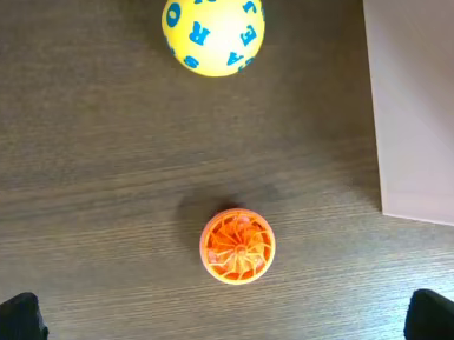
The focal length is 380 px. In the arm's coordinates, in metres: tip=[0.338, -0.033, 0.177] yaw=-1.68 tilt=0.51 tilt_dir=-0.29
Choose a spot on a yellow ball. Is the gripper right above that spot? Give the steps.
Yellow ball: at (212, 13)
Where the gripper would land: (202, 238)
Gap right in the picture ≈ 0.002 m
Gap up in the picture ≈ 0.136 m
Picture right, in the arm's axes = (cos(yaw), sin(yaw)) = (cos(-1.68), sin(-1.68)) = (-0.109, -0.994)
Picture up, in the arm's axes = (-sin(yaw), cos(yaw)) = (0.994, -0.109)
Move = gap right × picture right + gap up × picture up = 0.002 × (-0.109, -0.994) + 0.136 × (0.994, -0.109) = (0.135, -0.017) m
New position = tip + move = (0.338, -0.033) + (0.135, -0.017) = (0.473, -0.050) m
Length of the move = √(0.135² + (-0.017)²) = 0.136 m
Lined up (within 0.02 m)? 0.136 ≥ 0.02, so no
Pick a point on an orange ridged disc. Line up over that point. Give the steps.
Orange ridged disc: at (236, 246)
Where the gripper would land: (202, 238)
Gap right in the picture ≈ 0.023 m
Gap up in the picture ≈ -0.005 m
Picture right, in the arm's axes = (cos(yaw), sin(yaw)) = (cos(-1.68), sin(-1.68)) = (-0.109, -0.994)
Picture up, in the arm's axes = (-sin(yaw), cos(yaw)) = (0.994, -0.109)
Move = gap right × picture right + gap up × picture up = 0.023 × (-0.109, -0.994) + (-0.005) × (0.994, -0.109) = (-0.007, -0.022) m
New position = tip + move = (0.338, -0.033) + (-0.007, -0.022) = (0.331, -0.055) m
Length of the move = √((-0.007)² + (-0.022)²) = 0.023 m
Lined up before the move (within 0.02 m)? 0.023 ≥ 0.02, so no
